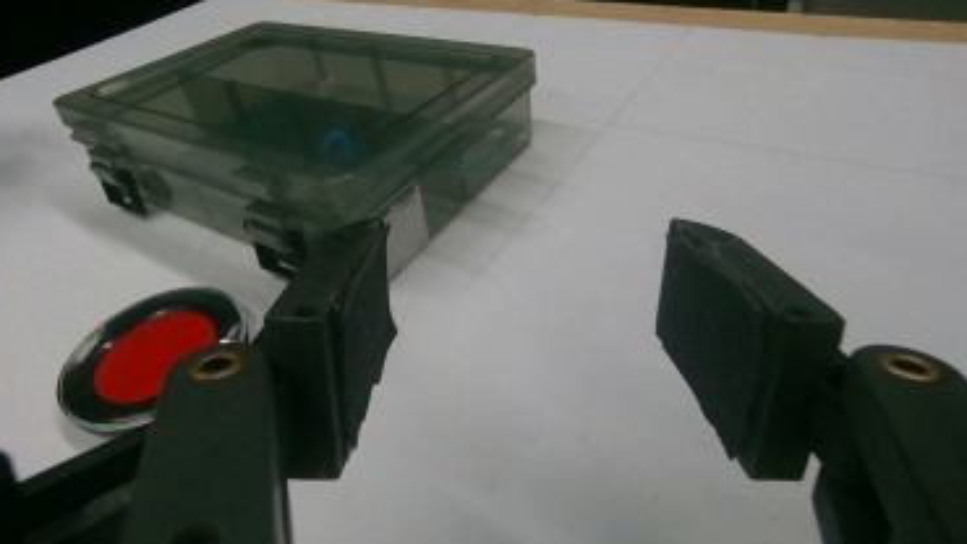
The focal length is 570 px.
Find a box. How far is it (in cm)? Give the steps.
Pixel: (291, 132)
Edge pixels: (69, 126), (500, 170)
Size in the image = sqrt((500 - 69)^2 + (170 - 126)^2) = 433 px
Physical size ≈ 20.7 cm
Depth = focal length * physical size / size in the image = 570 * 20.7 / 433 = 27.2 cm
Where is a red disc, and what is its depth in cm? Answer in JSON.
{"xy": [139, 359], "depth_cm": 19.1}
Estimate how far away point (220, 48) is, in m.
0.324
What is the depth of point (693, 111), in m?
0.297
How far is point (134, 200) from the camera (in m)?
0.269
